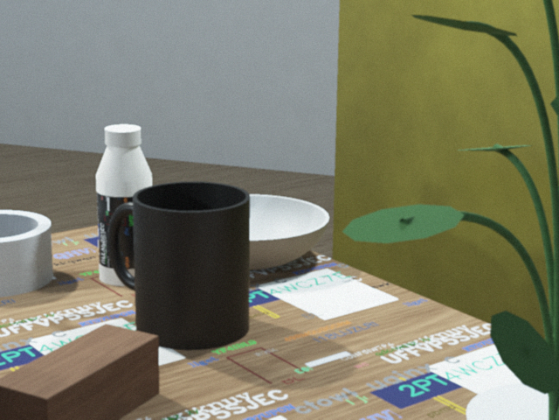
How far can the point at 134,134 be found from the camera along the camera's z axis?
3.088 ft

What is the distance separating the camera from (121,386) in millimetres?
718

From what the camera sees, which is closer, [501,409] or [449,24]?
[449,24]

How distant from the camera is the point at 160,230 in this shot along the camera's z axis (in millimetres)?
810

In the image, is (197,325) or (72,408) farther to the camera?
(197,325)

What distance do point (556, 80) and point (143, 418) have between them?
0.36 m

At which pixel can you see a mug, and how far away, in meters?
(188,262), 0.812 meters

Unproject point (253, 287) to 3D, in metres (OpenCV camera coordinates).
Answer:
(-0.022, 0.067, 0.964)

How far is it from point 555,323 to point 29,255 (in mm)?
530

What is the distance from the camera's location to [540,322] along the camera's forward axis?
110.2 cm

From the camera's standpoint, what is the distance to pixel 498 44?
109.0cm

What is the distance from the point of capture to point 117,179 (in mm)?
938

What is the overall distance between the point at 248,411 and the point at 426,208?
0.33 metres

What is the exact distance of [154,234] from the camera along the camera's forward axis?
0.81 m

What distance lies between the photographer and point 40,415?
2.162 ft

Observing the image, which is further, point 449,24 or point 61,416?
point 61,416

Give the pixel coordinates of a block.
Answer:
[82,379]

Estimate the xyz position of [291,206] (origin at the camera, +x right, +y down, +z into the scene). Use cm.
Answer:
(1.2, -0.4, 108.4)

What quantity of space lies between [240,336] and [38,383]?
0.696 feet
